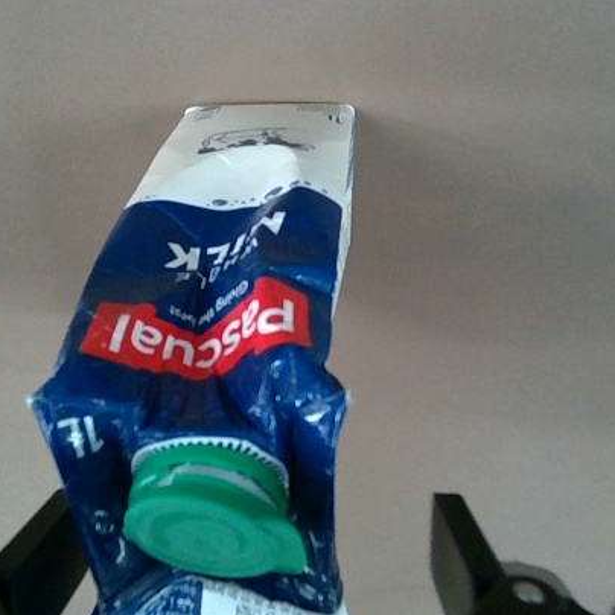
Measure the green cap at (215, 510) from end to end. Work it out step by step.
Actual size ~ 2.8 cm
Edges: (127, 510), (286, 510)
Apparent size = 286 - 127 = 159 px
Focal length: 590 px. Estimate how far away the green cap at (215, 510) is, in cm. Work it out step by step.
Depth = focal length * actual size / apparent size = 590 * 2.8 / 159 = 10.4 cm
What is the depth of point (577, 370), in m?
0.33
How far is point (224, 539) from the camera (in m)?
0.10
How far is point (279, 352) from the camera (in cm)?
10.9
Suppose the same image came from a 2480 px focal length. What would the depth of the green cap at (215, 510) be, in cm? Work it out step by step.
Depth = focal length * actual size / apparent size = 2480 * 2.8 / 159 = 43.7 cm
